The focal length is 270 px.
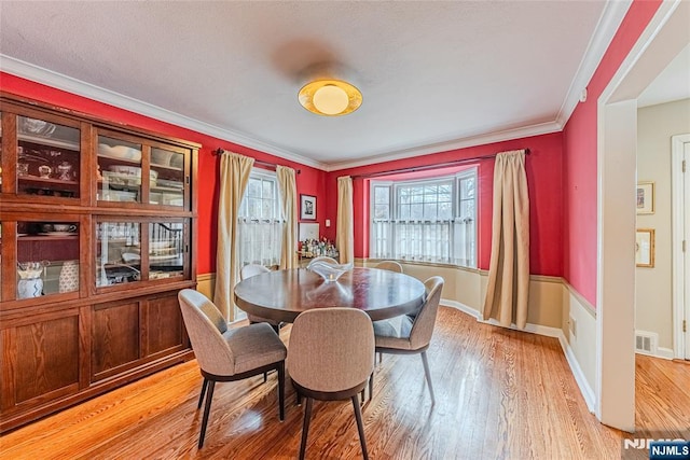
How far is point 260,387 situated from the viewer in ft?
6.94

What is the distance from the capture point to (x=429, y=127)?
10.2ft

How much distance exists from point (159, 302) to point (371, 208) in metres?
3.29

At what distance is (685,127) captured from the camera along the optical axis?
2436 millimetres

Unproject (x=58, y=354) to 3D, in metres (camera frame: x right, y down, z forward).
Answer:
(-1.91, 0.84, 1.82)

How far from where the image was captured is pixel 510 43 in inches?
66.6

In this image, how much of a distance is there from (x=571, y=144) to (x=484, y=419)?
2.50m

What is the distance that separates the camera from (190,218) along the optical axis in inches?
102

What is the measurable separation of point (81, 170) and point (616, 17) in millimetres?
3392

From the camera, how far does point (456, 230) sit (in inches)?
158

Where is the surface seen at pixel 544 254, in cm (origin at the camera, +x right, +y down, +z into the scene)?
(225, 28, 307)

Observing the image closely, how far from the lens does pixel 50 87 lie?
2076mm

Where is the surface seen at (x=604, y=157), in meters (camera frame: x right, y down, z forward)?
(1.61, -0.45, 1.69)

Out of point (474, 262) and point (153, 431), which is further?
point (474, 262)

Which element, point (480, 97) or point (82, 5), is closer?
point (82, 5)

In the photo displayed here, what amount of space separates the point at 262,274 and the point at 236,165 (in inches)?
59.6

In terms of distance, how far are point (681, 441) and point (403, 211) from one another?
3485 mm

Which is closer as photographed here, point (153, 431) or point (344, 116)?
point (153, 431)

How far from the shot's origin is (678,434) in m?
1.60

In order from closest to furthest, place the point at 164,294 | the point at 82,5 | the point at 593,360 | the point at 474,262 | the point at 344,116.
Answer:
1. the point at 82,5
2. the point at 593,360
3. the point at 164,294
4. the point at 344,116
5. the point at 474,262

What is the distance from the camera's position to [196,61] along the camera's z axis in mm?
1895

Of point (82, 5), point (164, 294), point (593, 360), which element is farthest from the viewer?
point (164, 294)

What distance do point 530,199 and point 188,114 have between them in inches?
152
